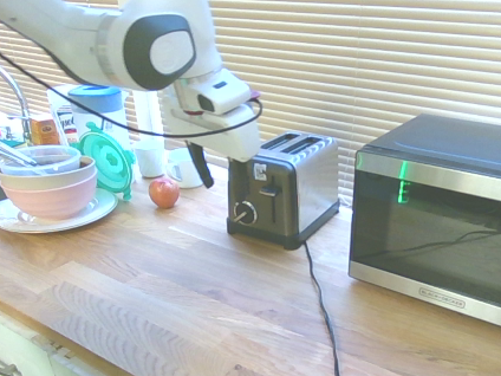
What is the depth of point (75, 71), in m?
0.607
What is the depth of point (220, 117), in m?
0.660
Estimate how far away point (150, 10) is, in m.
0.556
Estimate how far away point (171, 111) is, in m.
0.762
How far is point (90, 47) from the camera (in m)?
0.566
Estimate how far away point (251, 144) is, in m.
0.685
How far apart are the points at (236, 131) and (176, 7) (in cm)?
16.7
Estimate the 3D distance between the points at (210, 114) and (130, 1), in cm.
16.6
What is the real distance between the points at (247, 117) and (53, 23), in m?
0.258
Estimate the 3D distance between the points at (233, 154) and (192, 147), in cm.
12.4
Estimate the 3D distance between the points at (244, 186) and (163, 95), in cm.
19.0
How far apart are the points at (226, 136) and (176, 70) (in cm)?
12.9
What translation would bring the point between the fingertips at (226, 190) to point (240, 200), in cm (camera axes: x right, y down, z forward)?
3.0, 2.0, -3.5
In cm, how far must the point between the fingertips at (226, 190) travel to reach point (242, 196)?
5.0
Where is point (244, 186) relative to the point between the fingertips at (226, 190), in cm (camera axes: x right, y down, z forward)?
3.7, -0.1, -4.7
